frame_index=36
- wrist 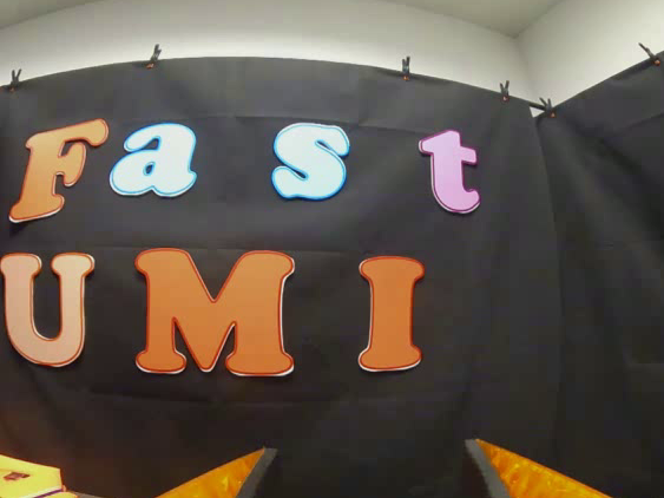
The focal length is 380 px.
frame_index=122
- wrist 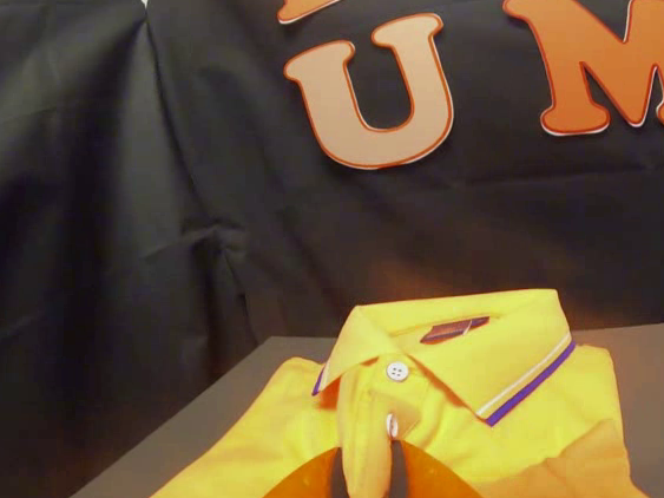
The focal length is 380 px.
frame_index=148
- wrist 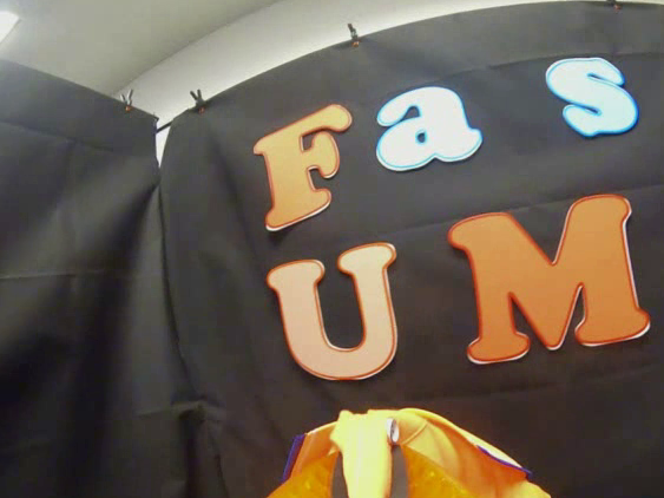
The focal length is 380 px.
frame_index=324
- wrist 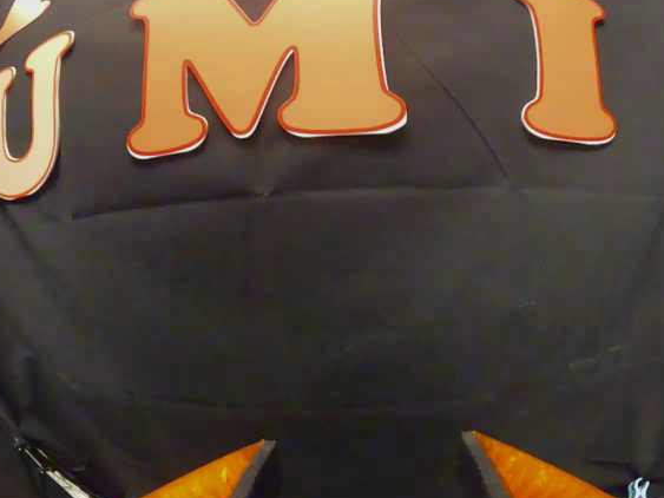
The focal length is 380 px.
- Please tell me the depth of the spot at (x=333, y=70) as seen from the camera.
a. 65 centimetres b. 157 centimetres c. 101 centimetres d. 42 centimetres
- d
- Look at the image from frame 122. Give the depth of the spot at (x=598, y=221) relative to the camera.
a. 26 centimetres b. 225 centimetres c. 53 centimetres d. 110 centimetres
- c
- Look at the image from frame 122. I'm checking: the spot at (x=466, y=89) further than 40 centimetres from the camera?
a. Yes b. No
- a
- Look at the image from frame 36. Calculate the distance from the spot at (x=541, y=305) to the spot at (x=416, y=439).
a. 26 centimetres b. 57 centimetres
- b
